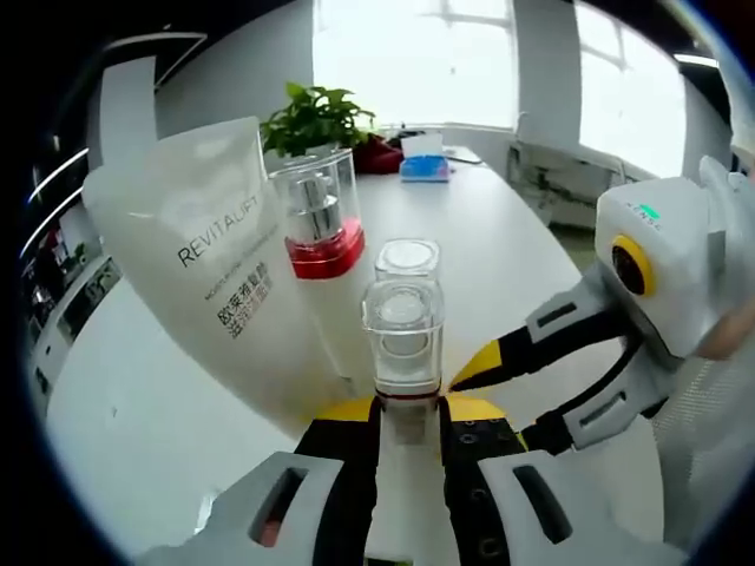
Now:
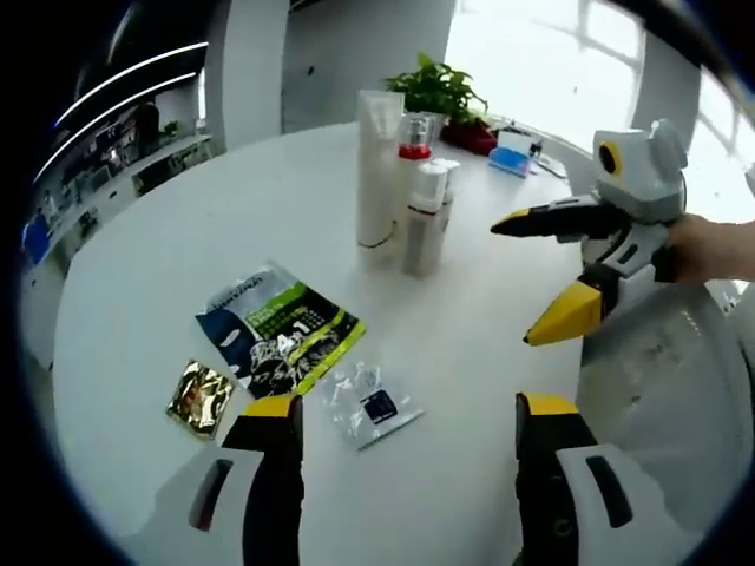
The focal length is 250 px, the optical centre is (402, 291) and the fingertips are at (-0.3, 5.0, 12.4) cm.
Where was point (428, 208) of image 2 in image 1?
[419, 389]
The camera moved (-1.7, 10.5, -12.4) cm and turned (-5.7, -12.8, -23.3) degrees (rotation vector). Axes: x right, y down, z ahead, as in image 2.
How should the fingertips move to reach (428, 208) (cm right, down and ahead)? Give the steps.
In image 1: (419, 389)
Lens distortion: small
Without the rotation = (419, 389) rotated by (5.7, 12.8, 23.3) degrees = (438, 374)
Disparity in y = 374 - 208 = 166 px
Pixels from centre = 374 - 291 = 83 px
Depth = (focal length × move down - pixels from centre × move ahead) / disparity = (250 × 10.5 - 83 × (-12.4)) / 166 = (2625 - (-1029.2)) / 166 = 3654.2 / 166 = 22.0 cm
Right of the camera ≈ 2.4 cm
Down from the camera ≈ -7.6 cm
Offset = (right, down, depth) - fingertips = (2.4, -7.6, 22.0) - (-0.3, 5.0, 12.4) = (2.7, -12.6, 9.6) cm
Would the fingertips close on that exact spot? no
